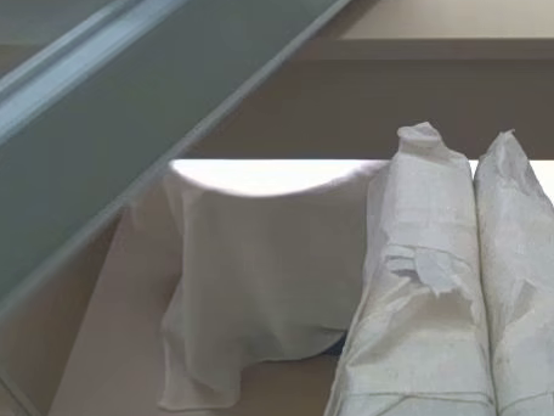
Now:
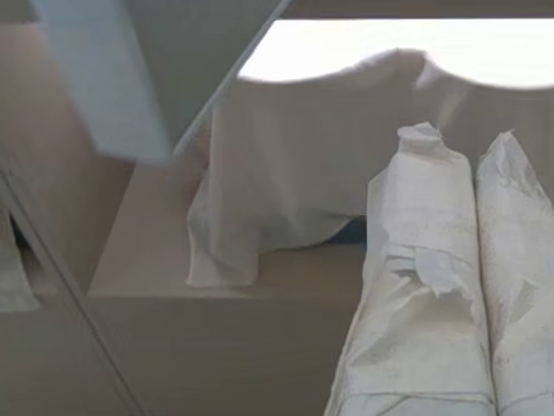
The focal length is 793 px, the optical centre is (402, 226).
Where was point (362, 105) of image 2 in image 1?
[355, 219]
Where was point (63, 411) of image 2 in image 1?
out of view
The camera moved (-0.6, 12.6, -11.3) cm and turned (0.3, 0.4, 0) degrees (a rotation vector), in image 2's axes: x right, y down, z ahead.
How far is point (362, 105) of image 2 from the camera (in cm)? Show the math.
Same point in image 1: (355, 219)
Lens distortion: small
Without the rotation = (355, 219) rotated by (-0.3, -0.4, 0) degrees = (349, 223)
Disparity in y = 223 − 105 = 118 px
Pixels from centre = 223 − 226 = -3 px
Depth = (focal length × move down − pixels from centre × move ahead) / disparity = (793 × 12.6 − (-3) × (-11.3)) / 118 = (9991.8 − 33.9) / 118 = 9957.9 / 118 = 84.4 cm
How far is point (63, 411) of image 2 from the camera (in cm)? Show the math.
Same point in image 1: out of view, so can't triangulate
Depth ≈ 119.0 cm
